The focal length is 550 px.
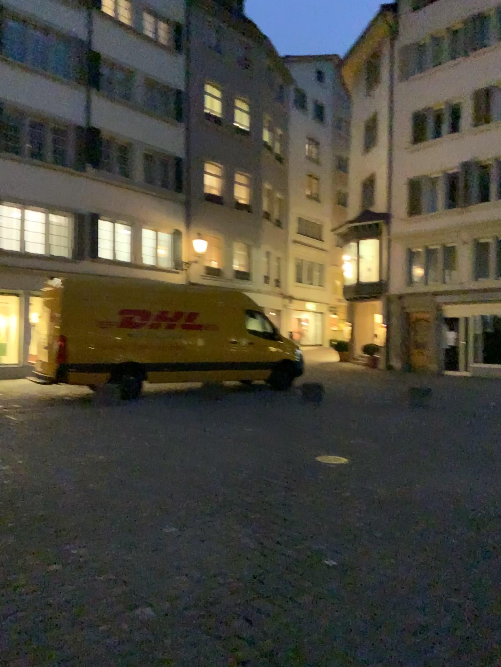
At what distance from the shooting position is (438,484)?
4742mm

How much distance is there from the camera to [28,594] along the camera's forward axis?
2791mm

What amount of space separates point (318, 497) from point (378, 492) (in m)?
0.52

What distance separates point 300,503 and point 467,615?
182 centimetres

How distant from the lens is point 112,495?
14.5ft

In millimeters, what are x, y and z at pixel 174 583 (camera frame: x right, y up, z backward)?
(-393, -1357, -2912)

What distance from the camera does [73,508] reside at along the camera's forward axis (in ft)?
13.5

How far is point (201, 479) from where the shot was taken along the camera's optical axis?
193 inches

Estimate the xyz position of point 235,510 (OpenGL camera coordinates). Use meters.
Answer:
(-0.11, -1.37, -4.11)

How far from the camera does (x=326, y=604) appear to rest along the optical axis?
270 cm

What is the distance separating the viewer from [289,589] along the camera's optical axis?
2.86 m

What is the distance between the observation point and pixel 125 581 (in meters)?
2.94

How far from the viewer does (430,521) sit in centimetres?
386

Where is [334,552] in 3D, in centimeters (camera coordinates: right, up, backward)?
(51, -137, -334)
